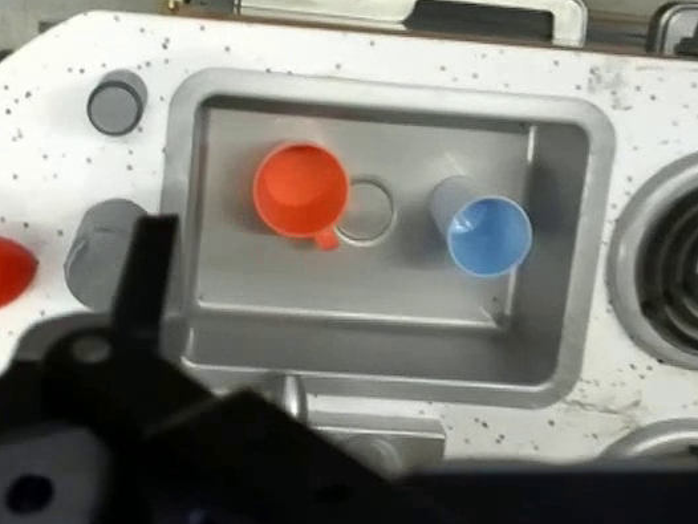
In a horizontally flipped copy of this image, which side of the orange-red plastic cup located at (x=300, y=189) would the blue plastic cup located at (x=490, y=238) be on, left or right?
left
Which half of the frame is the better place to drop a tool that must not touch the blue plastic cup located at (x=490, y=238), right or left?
left
